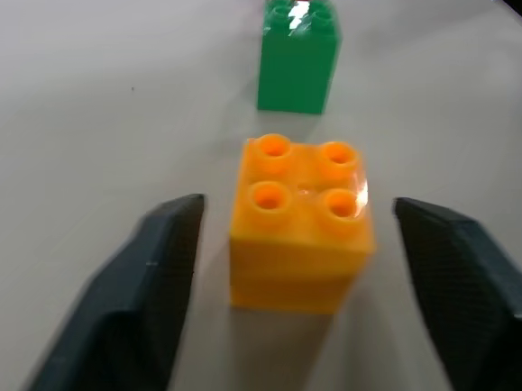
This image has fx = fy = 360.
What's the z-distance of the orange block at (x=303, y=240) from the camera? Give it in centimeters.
I'd say 7.9 centimeters.

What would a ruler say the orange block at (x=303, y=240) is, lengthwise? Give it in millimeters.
46 millimeters.

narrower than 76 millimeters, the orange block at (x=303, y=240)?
yes

